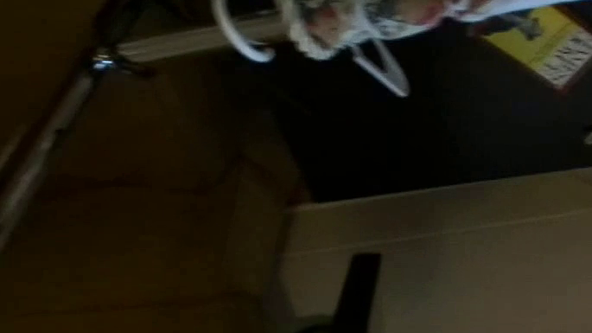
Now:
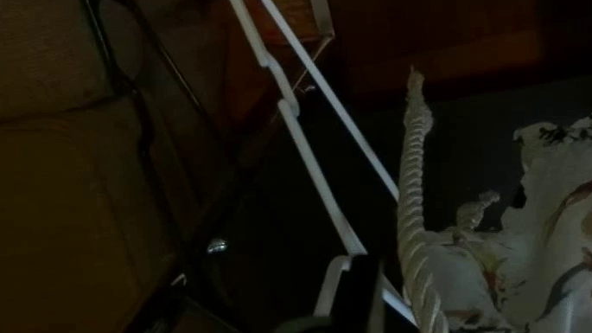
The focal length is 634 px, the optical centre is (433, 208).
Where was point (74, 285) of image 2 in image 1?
[69, 21]
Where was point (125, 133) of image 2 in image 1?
out of view
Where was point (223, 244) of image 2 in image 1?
out of view
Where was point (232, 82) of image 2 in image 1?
out of view
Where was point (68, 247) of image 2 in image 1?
out of view
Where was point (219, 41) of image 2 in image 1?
out of view
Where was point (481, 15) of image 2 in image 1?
out of view
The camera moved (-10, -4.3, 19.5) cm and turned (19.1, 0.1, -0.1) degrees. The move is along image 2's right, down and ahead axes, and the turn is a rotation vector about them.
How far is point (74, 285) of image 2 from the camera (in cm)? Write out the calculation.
Same point in image 1: (69, 21)
Lens distortion: small
Without the rotation = (69, 21) rotated by (-19.1, -0.1, 0.1) degrees = (82, 237)
Shift in y = 237 - 285 = -48 px
Pixels from centre = 237 - 208 = 29 px
Depth = (focal length * move down - pixels from centre * move ahead) / shift = (634 * (-4.3) - 29 * 19.5) / (-48) = (-2726.2 - 565.5) / (-48) = -3291.7 / (-48) = 68.6 cm
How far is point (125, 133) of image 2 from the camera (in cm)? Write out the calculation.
Same point in image 1: out of view, so can't triangulate
Estimated depth ≈ 67.6 cm
